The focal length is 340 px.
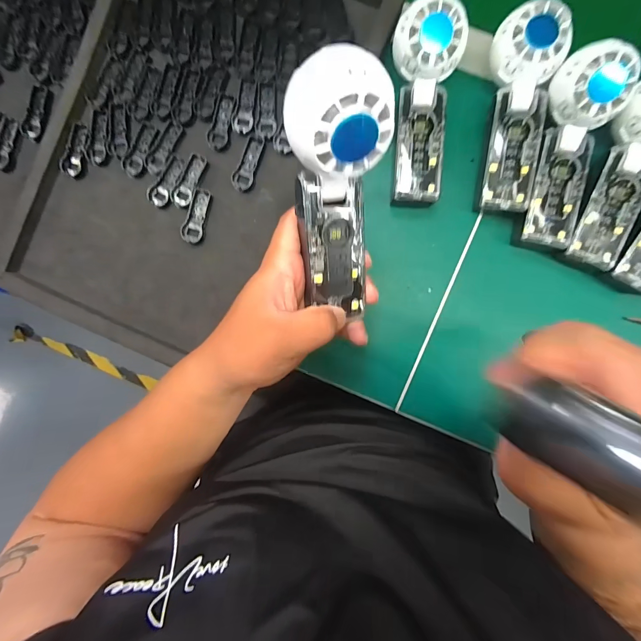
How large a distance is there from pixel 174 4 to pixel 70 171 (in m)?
0.200

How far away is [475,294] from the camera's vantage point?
352mm

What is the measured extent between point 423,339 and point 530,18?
29.2 centimetres

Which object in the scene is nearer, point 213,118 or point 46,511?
point 46,511

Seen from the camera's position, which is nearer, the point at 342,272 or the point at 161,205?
the point at 342,272

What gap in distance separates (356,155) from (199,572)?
0.265m

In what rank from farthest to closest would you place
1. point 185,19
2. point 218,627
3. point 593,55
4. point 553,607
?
point 185,19 → point 593,55 → point 553,607 → point 218,627

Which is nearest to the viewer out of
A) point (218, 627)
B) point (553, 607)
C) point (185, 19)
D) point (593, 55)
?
point (218, 627)

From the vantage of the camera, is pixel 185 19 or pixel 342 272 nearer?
pixel 342 272

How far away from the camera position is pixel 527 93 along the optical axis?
31.0 centimetres

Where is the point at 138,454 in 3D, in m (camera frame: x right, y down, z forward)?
(-0.151, 0.111, 0.283)

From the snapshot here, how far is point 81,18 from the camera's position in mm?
348

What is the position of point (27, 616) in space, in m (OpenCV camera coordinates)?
(-0.167, 0.168, 0.194)

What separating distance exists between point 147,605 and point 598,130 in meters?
0.504

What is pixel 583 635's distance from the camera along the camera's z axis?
203 mm

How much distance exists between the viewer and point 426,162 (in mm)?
325

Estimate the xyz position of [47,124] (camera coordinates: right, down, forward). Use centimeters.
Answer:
(-28.3, -20.3, 35.3)

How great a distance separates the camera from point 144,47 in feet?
1.140

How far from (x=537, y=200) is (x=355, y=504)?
12.41 inches

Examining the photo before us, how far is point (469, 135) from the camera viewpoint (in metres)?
0.350

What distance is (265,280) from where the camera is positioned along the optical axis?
236 millimetres

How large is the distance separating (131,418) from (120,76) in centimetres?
34.2

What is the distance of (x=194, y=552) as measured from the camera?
0.220 metres
